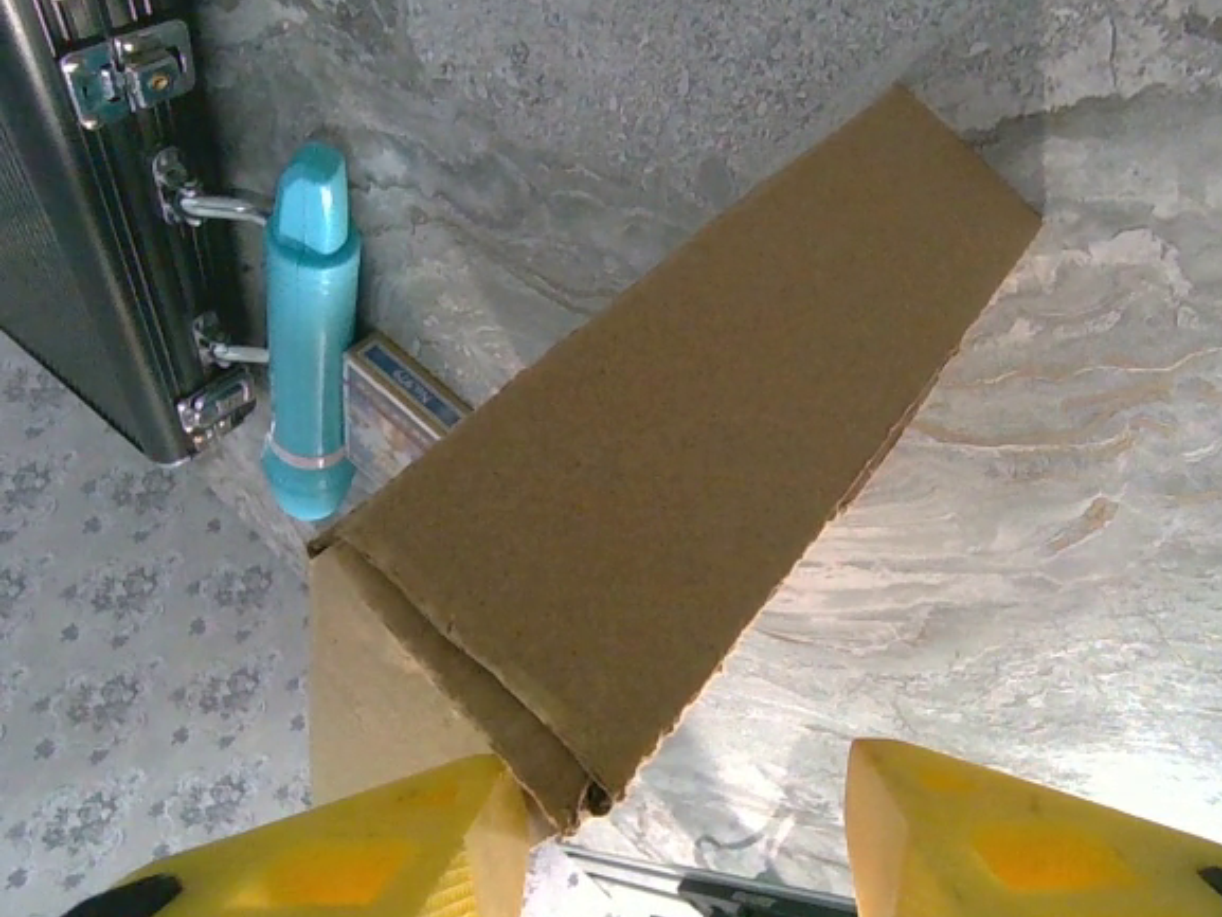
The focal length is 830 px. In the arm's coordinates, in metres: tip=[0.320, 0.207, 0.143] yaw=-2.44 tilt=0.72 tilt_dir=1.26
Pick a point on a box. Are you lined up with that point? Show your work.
Box: pixel (547, 585)
Going straight down, the gripper lands at: (1062, 269)
Offset right in the picture ≈ -0.023 m
Offset up in the picture ≈ 0.015 m, ignoring height (the point only appears below the landing spot because of the viewpoint)
Picture right, in the arm's axes = (cos(yaw), sin(yaw)) = (cos(-2.44), sin(-2.44)) = (-0.764, -0.645)
Picture up, in the arm's axes = (-sin(yaw), cos(yaw)) = (0.645, -0.764)
Move = offset right * picture right + offset up * picture up = -0.023 * (-0.764, -0.645) + 0.015 * (0.645, -0.764) = (0.027, 0.003) m
New position = tip + move = (0.320, 0.207) + (0.027, 0.003) = (0.347, 0.210) m
Length of the move = sqrt(0.027^2 + 0.003^2) = 0.027 m
Lined up (within 0.02 m)? 0.027 >= 0.02, so no
